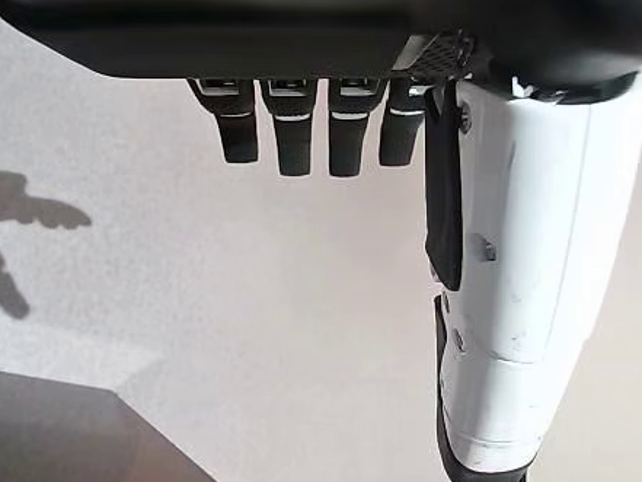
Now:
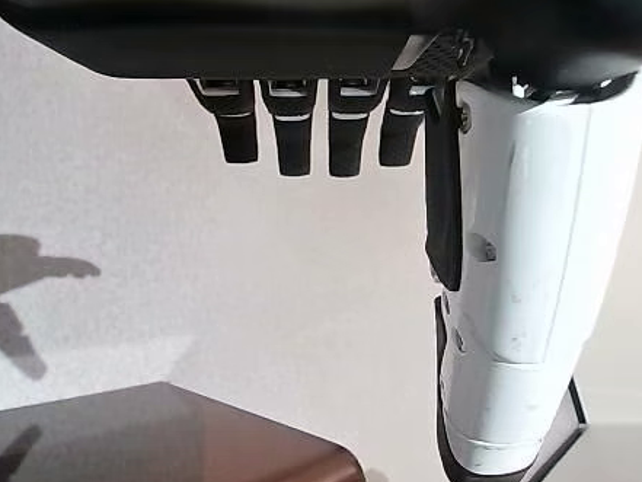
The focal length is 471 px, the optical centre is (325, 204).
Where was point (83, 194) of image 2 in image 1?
[111, 172]
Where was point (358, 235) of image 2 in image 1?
[360, 310]
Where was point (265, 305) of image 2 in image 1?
[243, 348]
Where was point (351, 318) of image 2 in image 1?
[325, 394]
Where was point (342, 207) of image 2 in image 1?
[354, 276]
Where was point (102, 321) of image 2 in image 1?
[77, 303]
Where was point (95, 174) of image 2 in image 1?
[130, 157]
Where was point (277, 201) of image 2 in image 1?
[292, 247]
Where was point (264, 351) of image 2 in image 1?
[224, 396]
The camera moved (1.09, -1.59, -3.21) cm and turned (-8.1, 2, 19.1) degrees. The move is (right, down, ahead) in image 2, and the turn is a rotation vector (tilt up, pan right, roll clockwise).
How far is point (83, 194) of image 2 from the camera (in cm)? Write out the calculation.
In image 1: (111, 172)
Lens distortion: small
Without the rotation = (111, 172) rotated by (8.1, -2, -19.1) degrees = (79, 181)
Disparity in y = 181 - 194 = -13 px
Pixels from centre = 181 - 204 = -23 px
Depth = (focal length * move down - pixels from centre * move ahead) / disparity = (471 * (-1.59) - (-23) * (-3.21)) / (-13) = (-748.89 - 73.83) / (-13) = -822.72 / (-13) = 63.3 cm
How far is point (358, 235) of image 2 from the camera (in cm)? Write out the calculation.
In image 1: (360, 310)
Lens distortion: small
Without the rotation = (360, 310) rotated by (8.1, -2, -19.1) degrees = (364, 229)
Disparity in x = 364 - 358 = 6 px, too small to triangulate
Depth: about 105.1 cm
